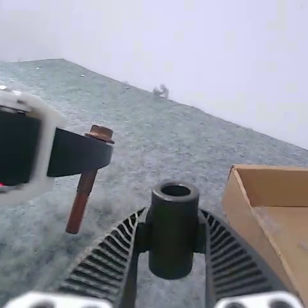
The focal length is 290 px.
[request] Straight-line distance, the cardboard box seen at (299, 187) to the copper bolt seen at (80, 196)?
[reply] Close to 180 mm.
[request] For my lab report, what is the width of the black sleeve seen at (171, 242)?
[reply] That'd be about 20 mm.
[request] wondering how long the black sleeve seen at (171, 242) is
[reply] Looks like 39 mm.
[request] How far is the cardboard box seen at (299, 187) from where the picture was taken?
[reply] 253 mm from the camera.
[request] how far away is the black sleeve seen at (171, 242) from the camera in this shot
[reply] Looks like 112 mm.
